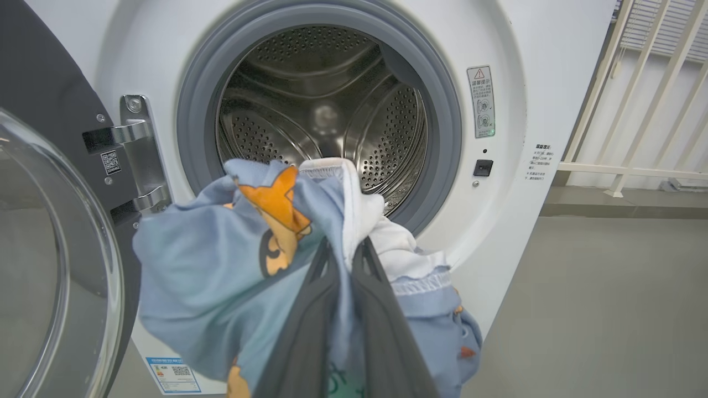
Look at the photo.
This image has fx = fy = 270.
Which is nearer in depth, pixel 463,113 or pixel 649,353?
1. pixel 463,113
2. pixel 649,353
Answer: 1.
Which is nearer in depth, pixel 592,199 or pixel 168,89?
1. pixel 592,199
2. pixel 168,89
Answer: 2.
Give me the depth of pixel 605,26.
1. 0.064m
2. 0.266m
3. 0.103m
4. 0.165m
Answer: 2.
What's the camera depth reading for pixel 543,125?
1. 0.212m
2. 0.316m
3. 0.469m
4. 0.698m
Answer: 2.
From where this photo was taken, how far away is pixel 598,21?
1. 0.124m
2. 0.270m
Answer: 2.
